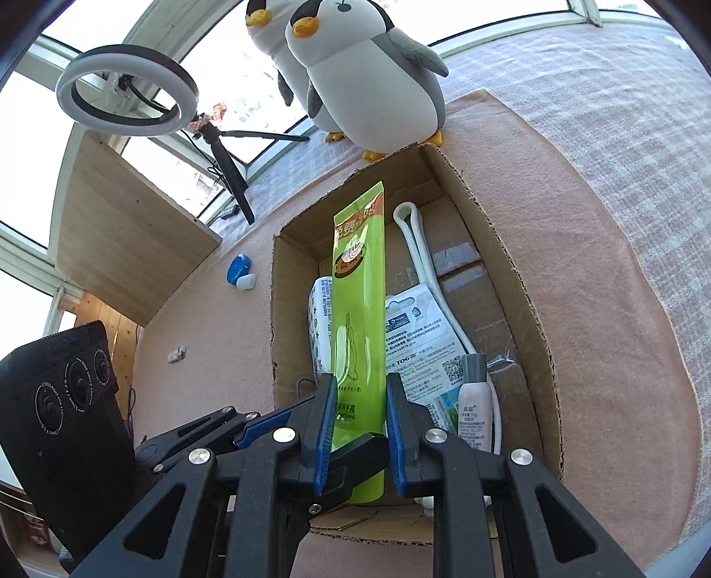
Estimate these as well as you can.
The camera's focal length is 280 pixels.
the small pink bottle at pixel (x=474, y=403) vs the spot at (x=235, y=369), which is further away The spot at (x=235, y=369)
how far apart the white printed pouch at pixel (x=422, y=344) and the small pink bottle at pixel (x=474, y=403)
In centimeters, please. 5.3 cm
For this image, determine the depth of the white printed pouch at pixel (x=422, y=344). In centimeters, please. 17.4 cm
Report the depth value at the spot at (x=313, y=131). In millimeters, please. 487 mm
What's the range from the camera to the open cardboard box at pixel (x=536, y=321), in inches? 4.3 in
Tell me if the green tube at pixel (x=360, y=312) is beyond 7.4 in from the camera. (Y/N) N
